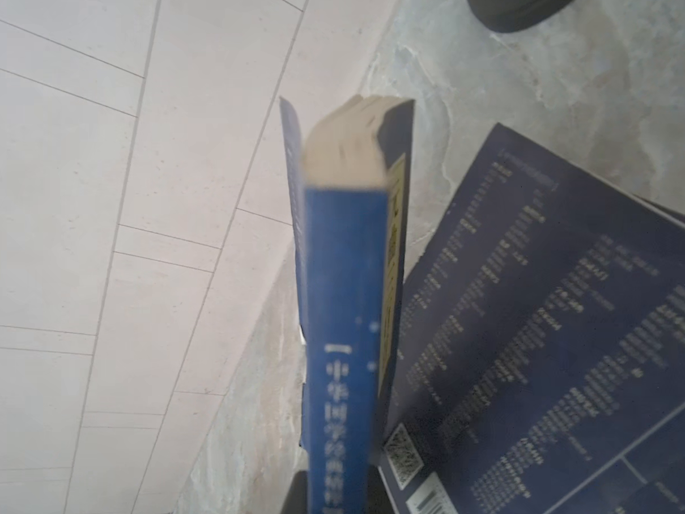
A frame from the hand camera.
the point at <467, 16> distance from viewpoint: 27 cm
camera proximity the point at <335, 455> vs the point at <215, 309>: the point at <335, 455>
d(the point at <335, 455>, the point at <424, 400>): 17 cm
distance between the point at <467, 16> and the point at <443, 158>: 10 cm
